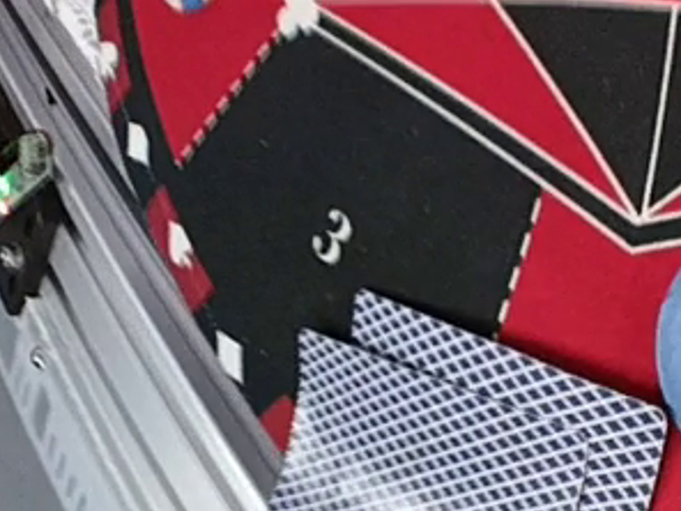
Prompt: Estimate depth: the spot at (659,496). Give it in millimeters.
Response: About 140 millimeters from the camera.

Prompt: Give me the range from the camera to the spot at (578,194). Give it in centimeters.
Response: The camera is 15.2 centimeters from the spot at (578,194).

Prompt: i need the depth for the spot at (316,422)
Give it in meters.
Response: Approximately 0.205 meters.

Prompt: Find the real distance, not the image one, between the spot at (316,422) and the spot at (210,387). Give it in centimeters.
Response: Roughly 6.1 centimeters.

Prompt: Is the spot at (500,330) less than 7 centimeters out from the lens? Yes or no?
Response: no

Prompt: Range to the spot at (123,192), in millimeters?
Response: Maybe 291 millimeters.

